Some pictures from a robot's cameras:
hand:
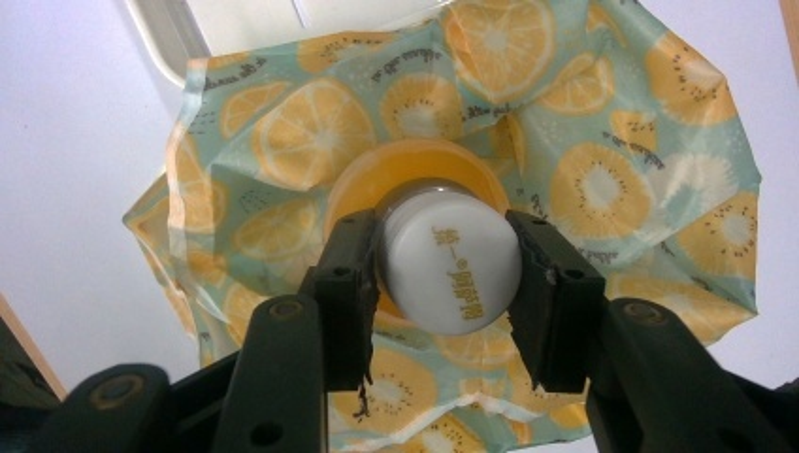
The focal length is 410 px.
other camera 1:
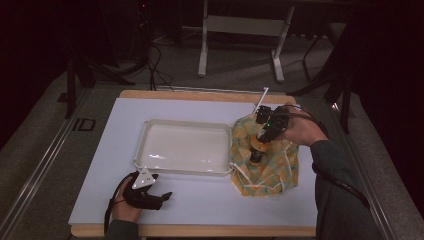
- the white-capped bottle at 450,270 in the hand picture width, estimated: 3.1 centimetres
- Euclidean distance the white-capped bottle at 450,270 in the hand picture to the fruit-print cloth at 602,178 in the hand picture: 13.6 centimetres
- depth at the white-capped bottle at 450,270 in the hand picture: 8.9 centimetres
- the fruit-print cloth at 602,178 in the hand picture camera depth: 19.1 centimetres
